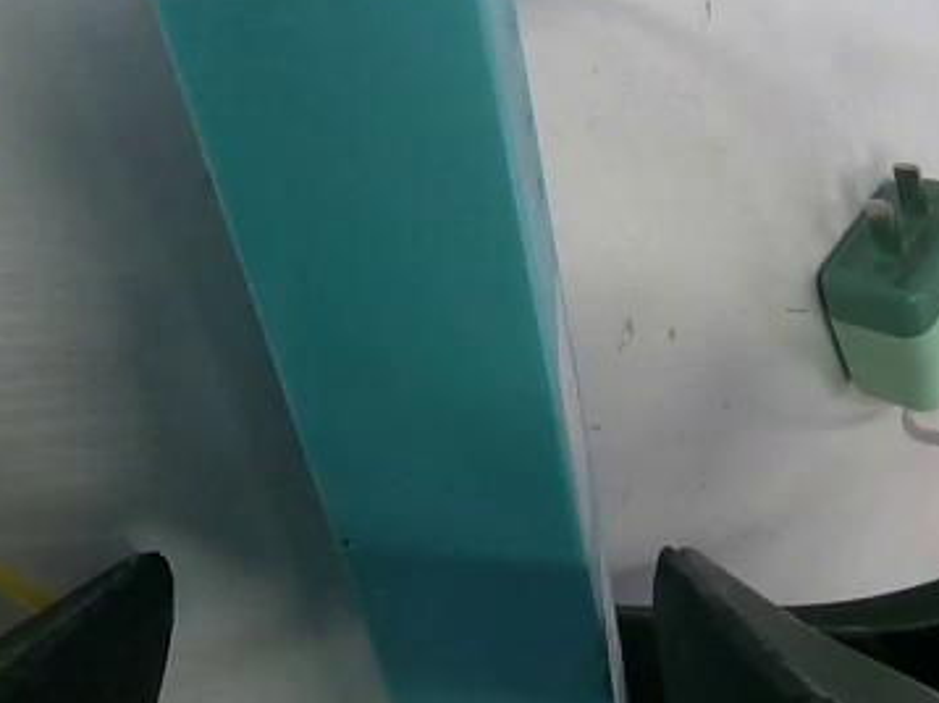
If only the left half of the picture were blacked out, would the green plug be mostly blacked out too? Answer: no
Does the green plug appear somewhere other than right of the photo's centre? Answer: no
